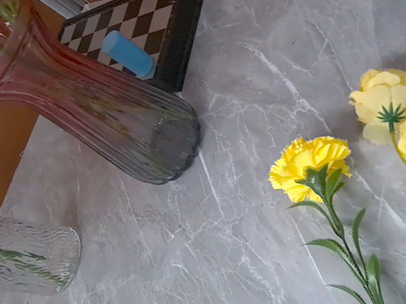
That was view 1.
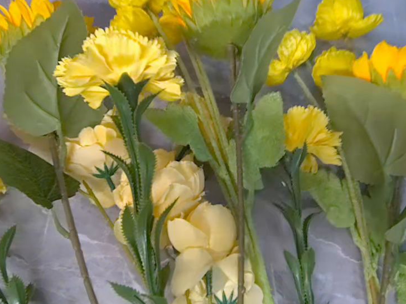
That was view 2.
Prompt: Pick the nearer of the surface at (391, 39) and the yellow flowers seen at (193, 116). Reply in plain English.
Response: Between the surface at (391, 39) and the yellow flowers seen at (193, 116), the one that comes first in depth is the yellow flowers seen at (193, 116).

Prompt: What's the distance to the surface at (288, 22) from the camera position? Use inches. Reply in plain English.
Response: Relative to the camera, the surface at (288, 22) sits at a depth of 10.3 inches.

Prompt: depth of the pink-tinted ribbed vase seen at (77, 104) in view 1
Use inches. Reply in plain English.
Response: The pink-tinted ribbed vase seen at (77, 104) in view 1 has a depth from the camera of 14.0 inches.

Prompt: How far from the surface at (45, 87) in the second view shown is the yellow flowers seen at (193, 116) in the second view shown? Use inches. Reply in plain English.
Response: The segment joining the yellow flowers seen at (193, 116) in the second view shown and the surface at (45, 87) in the second view shown has a length of 4.0 inches.

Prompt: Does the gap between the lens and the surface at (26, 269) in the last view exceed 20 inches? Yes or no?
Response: no

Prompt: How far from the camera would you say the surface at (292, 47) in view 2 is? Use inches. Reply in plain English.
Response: From the lens, the surface at (292, 47) in view 2 is about 11.6 inches away.

